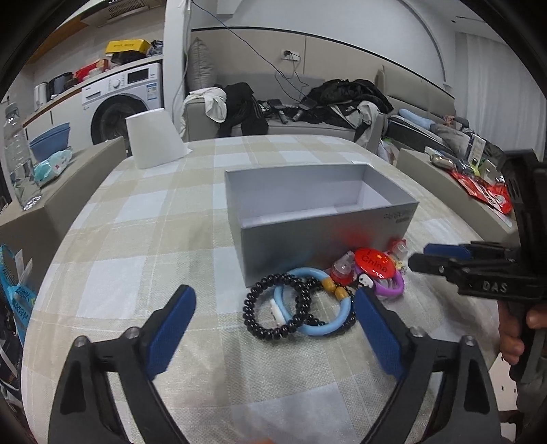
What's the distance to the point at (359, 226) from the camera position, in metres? About 0.168 m
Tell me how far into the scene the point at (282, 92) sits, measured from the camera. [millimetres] About 1469 mm
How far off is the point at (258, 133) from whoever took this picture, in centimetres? About 111.5 cm
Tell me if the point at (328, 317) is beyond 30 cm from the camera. No
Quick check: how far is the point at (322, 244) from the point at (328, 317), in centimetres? About 6.0 cm
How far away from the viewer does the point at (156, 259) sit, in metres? About 0.190 m
